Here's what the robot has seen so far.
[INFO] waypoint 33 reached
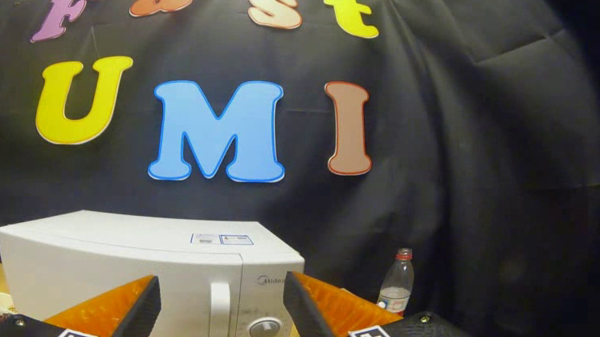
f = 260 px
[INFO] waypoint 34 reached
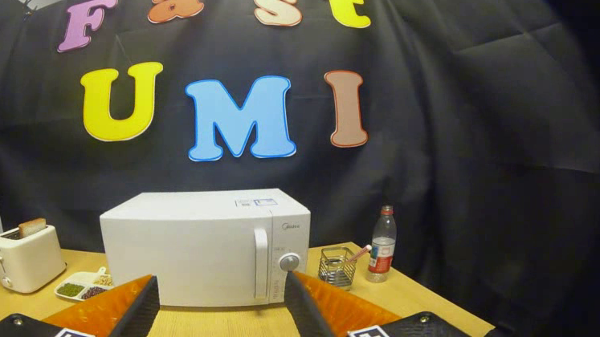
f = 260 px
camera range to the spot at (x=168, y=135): 74.1 cm
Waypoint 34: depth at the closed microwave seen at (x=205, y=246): 42.5 cm
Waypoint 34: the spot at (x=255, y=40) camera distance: 81.0 cm
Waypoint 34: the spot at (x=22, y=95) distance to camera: 53.2 cm
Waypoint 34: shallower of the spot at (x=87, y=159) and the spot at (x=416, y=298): the spot at (x=416, y=298)
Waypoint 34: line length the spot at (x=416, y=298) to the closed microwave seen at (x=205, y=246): 49.5 cm
